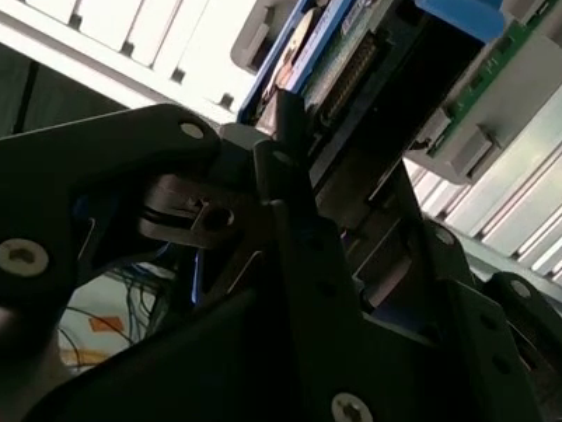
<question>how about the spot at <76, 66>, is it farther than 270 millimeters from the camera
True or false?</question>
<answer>True</answer>
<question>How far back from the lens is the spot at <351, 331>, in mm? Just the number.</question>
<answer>81</answer>
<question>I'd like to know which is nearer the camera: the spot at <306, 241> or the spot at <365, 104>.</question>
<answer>spot at <306, 241></answer>
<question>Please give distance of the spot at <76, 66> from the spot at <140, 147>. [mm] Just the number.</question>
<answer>341</answer>
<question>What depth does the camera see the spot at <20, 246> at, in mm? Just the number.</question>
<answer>72</answer>
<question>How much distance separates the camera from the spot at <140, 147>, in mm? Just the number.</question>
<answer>99</answer>
